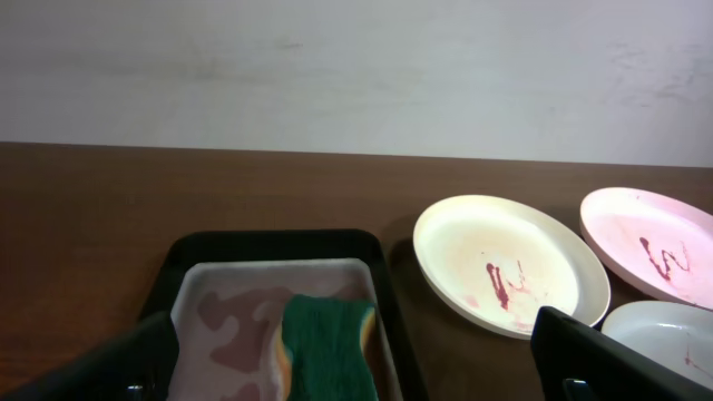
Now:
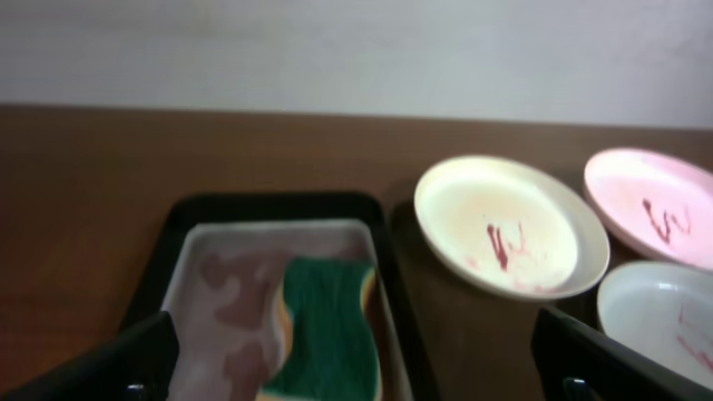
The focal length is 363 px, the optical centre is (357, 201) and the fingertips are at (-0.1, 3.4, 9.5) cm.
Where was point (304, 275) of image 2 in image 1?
[303, 315]
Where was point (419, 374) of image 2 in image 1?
out of view
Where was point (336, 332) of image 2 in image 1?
[335, 374]
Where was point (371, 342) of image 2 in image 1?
[371, 384]
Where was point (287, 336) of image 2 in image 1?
[286, 379]
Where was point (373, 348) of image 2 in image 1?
[373, 390]
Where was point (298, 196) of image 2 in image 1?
[297, 234]
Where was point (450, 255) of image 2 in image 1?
[450, 294]
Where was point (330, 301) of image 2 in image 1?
[329, 341]
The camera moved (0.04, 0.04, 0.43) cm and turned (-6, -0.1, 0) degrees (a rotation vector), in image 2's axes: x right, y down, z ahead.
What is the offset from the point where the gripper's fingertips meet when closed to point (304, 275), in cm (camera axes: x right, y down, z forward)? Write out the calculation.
Match in image 1: (303, 315)
Lens distortion: small
Corrected for the turn = (303, 315) rotated by (6, 0.1, 0) degrees = (305, 274)
Disparity in x = 305 - 304 = 1 px, too small to triangulate
Estimated depth: about 27.4 cm
Right of the camera = (x - centre x) * depth / focal length = (304 - 357) * 27.4 / 363 = -4.0 cm
Down from the camera = (y - centre y) * depth / focal length = (275 - 201) * 27.4 / 363 = 5.6 cm
From the fingertips = (right, down, depth) - fingertips = (-4.0, 5.6, 27.4) - (-0.1, 3.4, 9.5) = (-3.9, 2.2, 17.9) cm
Is that point where the fingertips would close? no
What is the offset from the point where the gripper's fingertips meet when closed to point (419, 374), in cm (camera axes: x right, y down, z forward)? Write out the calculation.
Match in image 1: out of view, so can't triangulate
Estimated depth: about 23.3 cm
Right of the camera = (x - centre x) * depth / focal length = (419 - 357) * 23.3 / 363 = 4.0 cm
Down from the camera = (y - centre y) * depth / focal length = (374 - 201) * 23.3 / 363 = 11.1 cm
From the fingertips = (right, down, depth) - fingertips = (4.0, 11.1, 23.3) - (-0.1, 3.4, 9.5) = (4.1, 7.7, 13.8) cm
Is that point where the fingertips would close? no
